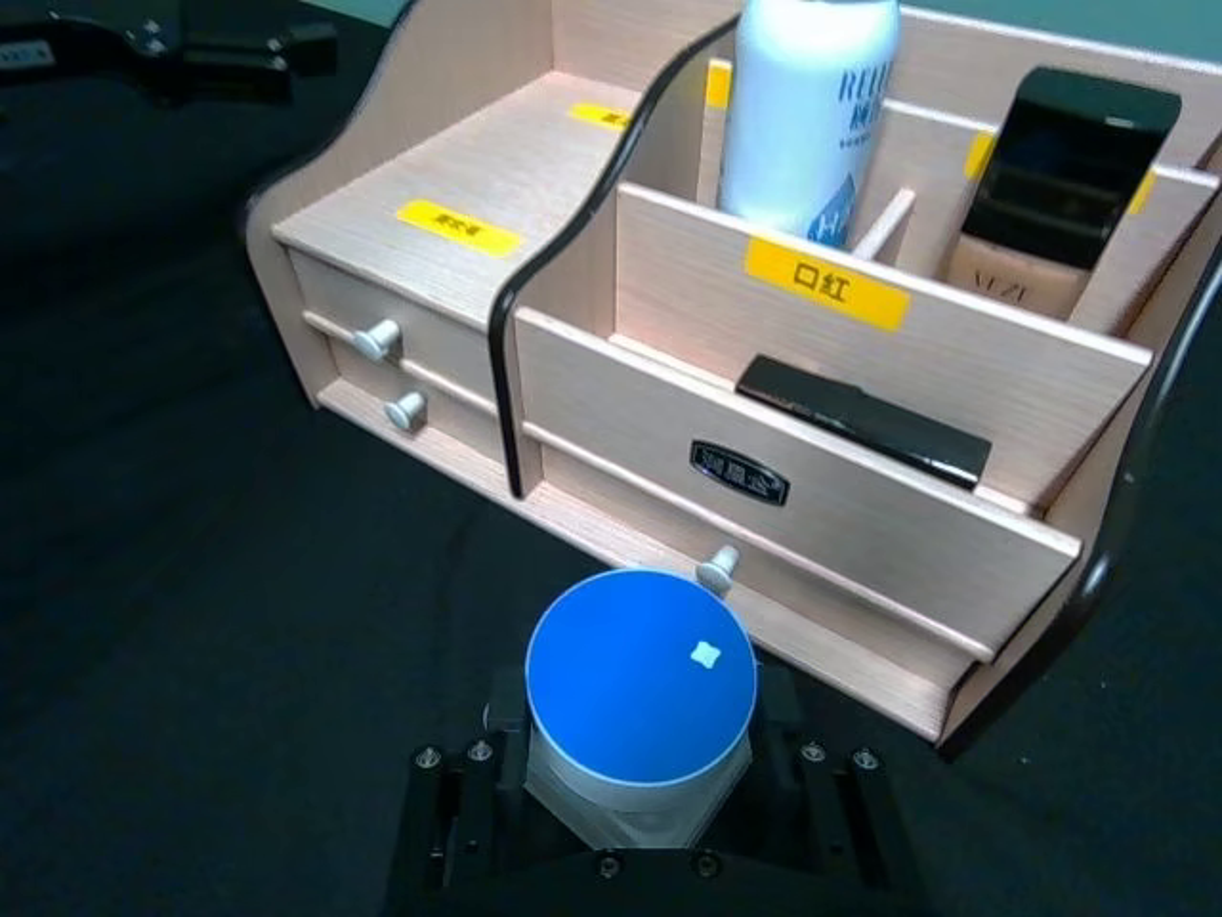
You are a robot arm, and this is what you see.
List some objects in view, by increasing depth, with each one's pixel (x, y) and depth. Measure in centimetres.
1. foundation bottle: [1070, 157]; 19.2 cm
2. wooden desktop organizer: [512, 266]; 24.9 cm

